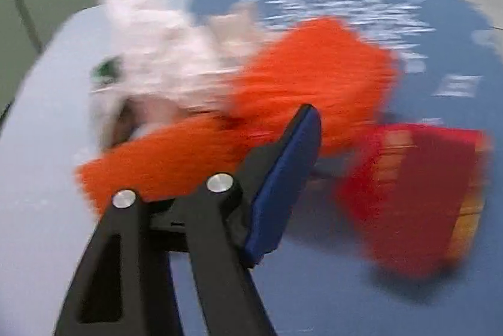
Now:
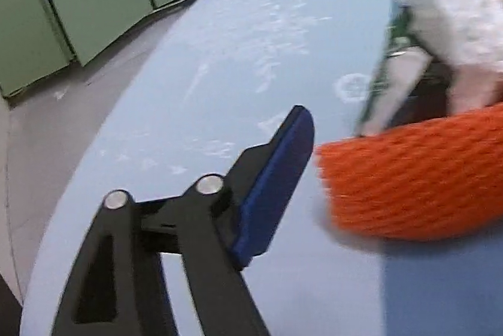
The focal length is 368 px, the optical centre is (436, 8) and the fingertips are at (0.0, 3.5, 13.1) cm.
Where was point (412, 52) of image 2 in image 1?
[110, 87]
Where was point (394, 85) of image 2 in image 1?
[102, 116]
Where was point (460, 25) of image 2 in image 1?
[132, 62]
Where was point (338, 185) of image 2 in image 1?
[92, 198]
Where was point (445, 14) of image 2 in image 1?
[119, 54]
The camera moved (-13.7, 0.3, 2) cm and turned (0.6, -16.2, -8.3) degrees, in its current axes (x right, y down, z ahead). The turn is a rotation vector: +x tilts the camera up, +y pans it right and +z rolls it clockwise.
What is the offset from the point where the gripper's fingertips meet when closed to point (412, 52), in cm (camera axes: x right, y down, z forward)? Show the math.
Same point in image 1: (110, 87)
Lens distortion: too large to triangulate
Depth: about 17.7 cm
Right of the camera = (x - centre x) * depth / focal length = (412 - 436) * 17.7 / 368 = -1.2 cm
Down from the camera = (y - centre y) * depth / focal length = (52 - 8) * 17.7 / 368 = 2.1 cm
From the fingertips = (right, down, depth) - fingertips = (-1.2, 2.1, 17.7) - (0.0, 3.5, 13.1) = (-1.2, -1.4, 4.6) cm
If I closed now, would that point be between the fingertips? no
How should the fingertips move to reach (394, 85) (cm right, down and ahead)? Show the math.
Same point in image 1: (102, 116)
Lens distortion: too large to triangulate
Depth: about 17.4 cm
Right of the camera = (x - centre x) * depth / focal length = (394 - 436) * 17.4 / 368 = -2.0 cm
Down from the camera = (y - centre y) * depth / focal length = (85 - 8) * 17.4 / 368 = 3.6 cm
From the fingertips = (right, down, depth) - fingertips = (-2.0, 3.6, 17.4) - (0.0, 3.5, 13.1) = (-2.0, 0.1, 4.3) cm
If I closed now, would that point be between the fingertips? no
